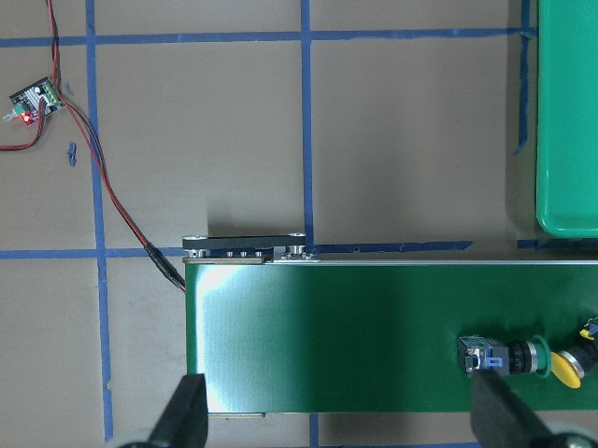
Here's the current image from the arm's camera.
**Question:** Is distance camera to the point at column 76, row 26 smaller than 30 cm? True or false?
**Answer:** false

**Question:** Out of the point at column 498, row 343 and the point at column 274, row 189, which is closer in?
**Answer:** the point at column 498, row 343

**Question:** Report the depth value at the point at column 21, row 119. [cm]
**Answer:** 48.5 cm

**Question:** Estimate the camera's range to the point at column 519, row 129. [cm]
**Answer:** 48.8 cm

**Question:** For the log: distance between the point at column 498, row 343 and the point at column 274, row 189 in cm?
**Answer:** 27.9 cm

